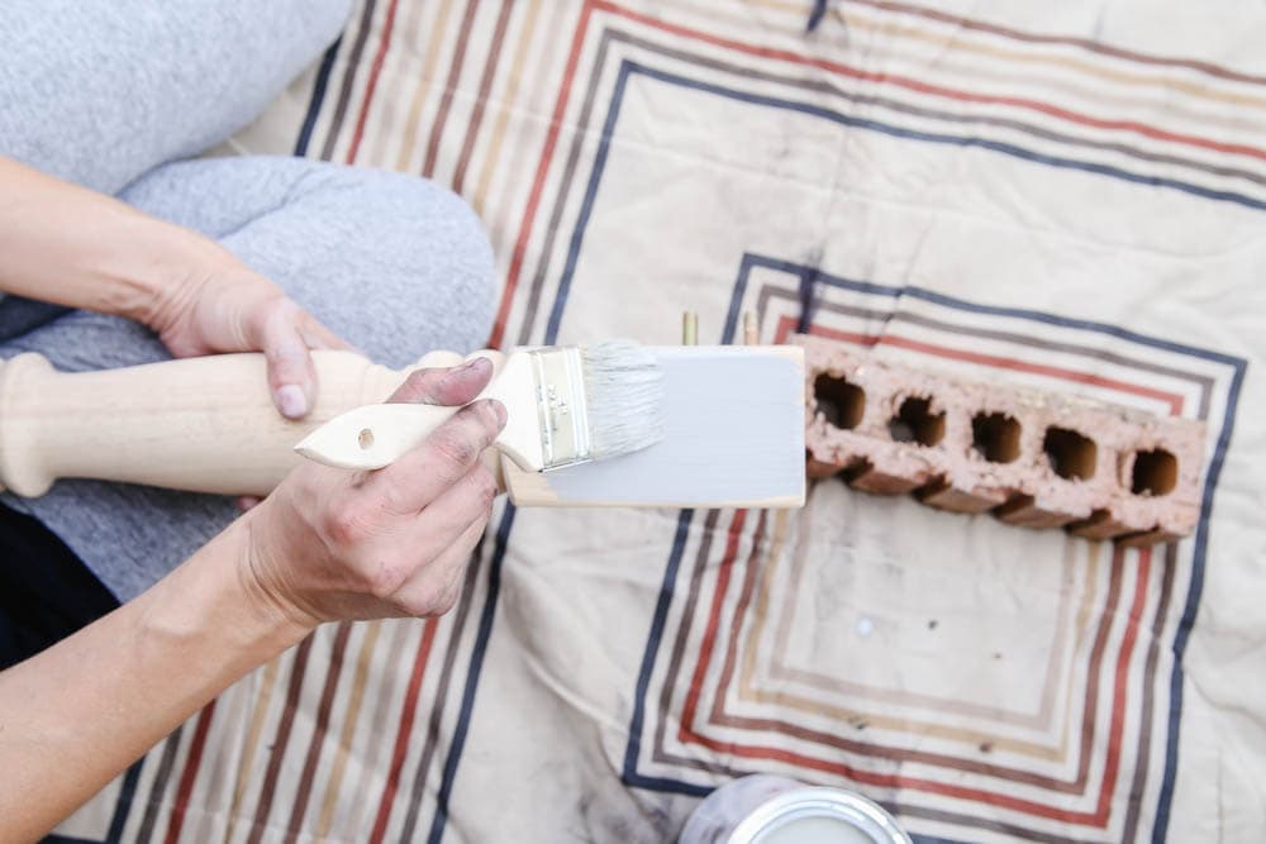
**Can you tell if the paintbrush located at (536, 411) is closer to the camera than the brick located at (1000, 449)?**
Yes

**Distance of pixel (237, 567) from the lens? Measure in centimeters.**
59.4

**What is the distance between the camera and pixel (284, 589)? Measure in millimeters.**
595

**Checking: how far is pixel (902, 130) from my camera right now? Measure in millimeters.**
860

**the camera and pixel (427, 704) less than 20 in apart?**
No

